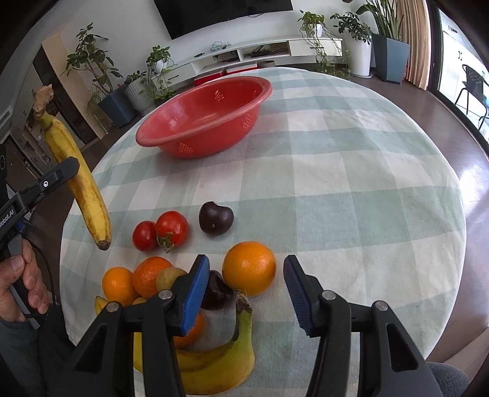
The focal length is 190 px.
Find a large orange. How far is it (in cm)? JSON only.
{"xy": [249, 267], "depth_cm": 11.3}
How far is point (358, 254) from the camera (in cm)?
12.3
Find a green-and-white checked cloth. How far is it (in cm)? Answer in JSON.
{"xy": [351, 183], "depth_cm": 15.6}
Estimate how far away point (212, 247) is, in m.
0.159
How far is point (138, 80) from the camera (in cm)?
148.8
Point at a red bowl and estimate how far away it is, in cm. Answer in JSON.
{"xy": [205, 116], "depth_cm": 28.9}
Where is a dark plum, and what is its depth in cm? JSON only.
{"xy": [216, 218], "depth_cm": 15.2}
